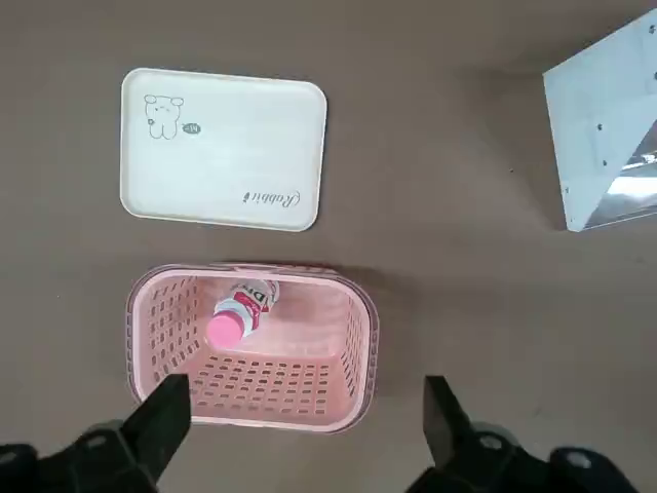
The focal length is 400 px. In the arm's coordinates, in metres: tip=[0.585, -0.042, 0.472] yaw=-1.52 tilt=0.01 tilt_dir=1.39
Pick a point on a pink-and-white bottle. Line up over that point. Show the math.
Pink-and-white bottle: at (238, 314)
Spot straight below the gripper: (334, 247)
Gap right in the image: about -0.105 m
Gap up in the image: about -0.057 m
Image right, in the arm's axes = (cos(yaw), sin(yaw)) = (cos(-1.52), sin(-1.52)) = (0.051, -0.999)
Image up, in the arm's axes = (-sin(yaw), cos(yaw)) = (0.999, 0.051)
Move = gap right * image right + gap up * image up = -0.105 * (0.051, -0.999) + (-0.057) * (0.999, 0.051) = (-0.062, 0.102) m
Target = tip + move = (0.585, -0.042) + (-0.062, 0.102) = (0.523, 0.060) m
Distance to move = sqrt((-0.062)^2 + 0.102^2) = 0.119 m
Already lined up (within 0.02 m)? 0.119 >= 0.02, so no
